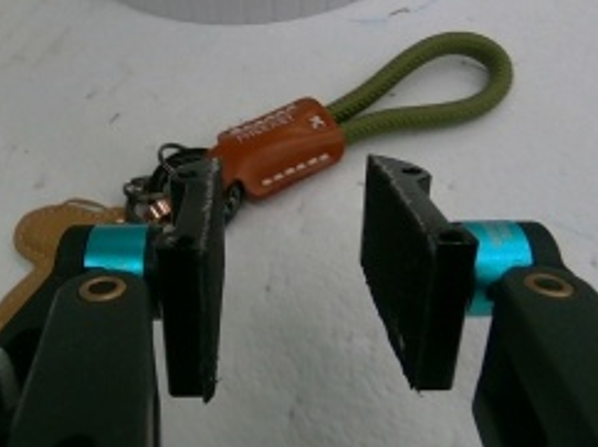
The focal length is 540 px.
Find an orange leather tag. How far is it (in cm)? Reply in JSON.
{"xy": [282, 146], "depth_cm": 15.3}
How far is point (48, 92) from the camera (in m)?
0.187
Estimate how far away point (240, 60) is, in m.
0.188
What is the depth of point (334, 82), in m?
0.180
